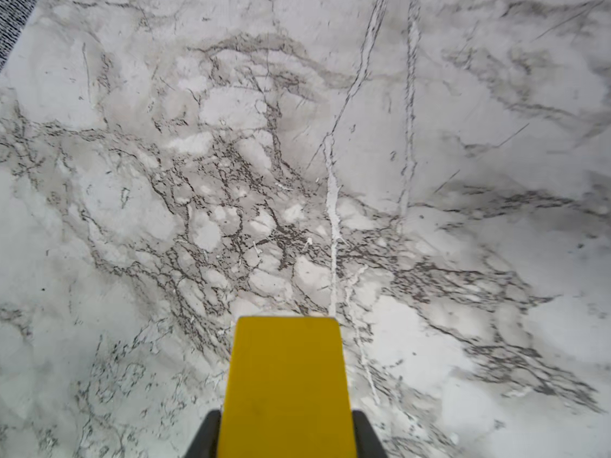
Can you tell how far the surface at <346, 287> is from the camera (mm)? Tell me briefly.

About 242 millimetres from the camera.

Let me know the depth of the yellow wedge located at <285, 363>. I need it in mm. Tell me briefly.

Close to 96 millimetres.

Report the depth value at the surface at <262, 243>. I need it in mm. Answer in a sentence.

It's 260 millimetres away.

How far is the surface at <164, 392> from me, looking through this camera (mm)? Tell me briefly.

Roughly 257 millimetres.

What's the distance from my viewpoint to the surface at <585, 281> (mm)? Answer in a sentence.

The camera is 214 millimetres from the surface at <585, 281>.

